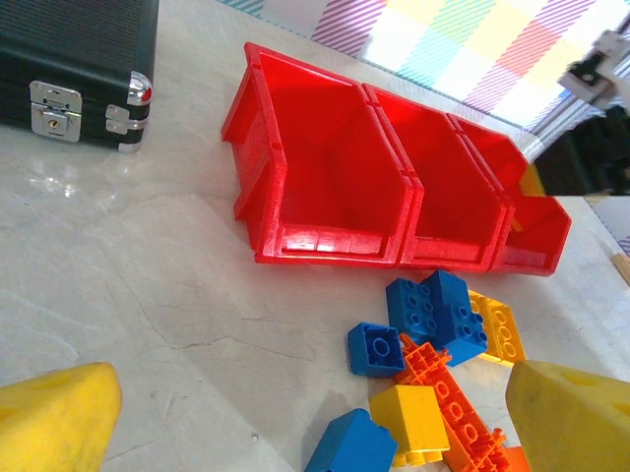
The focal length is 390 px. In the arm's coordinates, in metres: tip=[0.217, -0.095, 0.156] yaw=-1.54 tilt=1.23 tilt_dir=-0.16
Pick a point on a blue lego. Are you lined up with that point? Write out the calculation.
Blue lego: at (352, 444)
Spot straight below the gripper: below the image
Error right in the image ≈ 0.085 m
Error up in the image ≈ 0.019 m
Image right, in the arm's axes = (cos(yaw), sin(yaw)) = (cos(-1.54), sin(-1.54)) = (0.031, -1.000)
Image up, in the arm's axes = (-sin(yaw), cos(yaw)) = (1.000, 0.031)
Move = error right × image right + error up × image up = 0.085 × (0.031, -1.000) + 0.019 × (1.000, 0.031) = (0.022, -0.084) m
Goal = tip + move = (0.217, -0.095) + (0.022, -0.084) = (0.239, -0.179) m
Distance to move = √(0.022² + (-0.084)²) = 0.087 m
Lined up (within 0.02 m)? 0.087 ≥ 0.02, so no
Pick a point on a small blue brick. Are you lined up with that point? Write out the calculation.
Small blue brick: at (409, 307)
Spot straight below the gripper: below the image
Error right in the image ≈ 0.154 m
Error up in the image ≈ 0.128 m
Image right, in the arm's axes = (cos(yaw), sin(yaw)) = (cos(-1.54), sin(-1.54)) = (0.031, -1.000)
Image up, in the arm's axes = (-sin(yaw), cos(yaw)) = (1.000, 0.031)
Move = error right × image right + error up × image up = 0.154 × (0.031, -1.000) + 0.128 × (1.000, 0.031) = (0.133, -0.150) m
Goal = tip + move = (0.217, -0.095) + (0.133, -0.150) = (0.350, -0.245) m
Distance to move = √(0.133² + (-0.150)²) = 0.200 m
Lined up (within 0.02 m)? 0.200 ≥ 0.02, so no
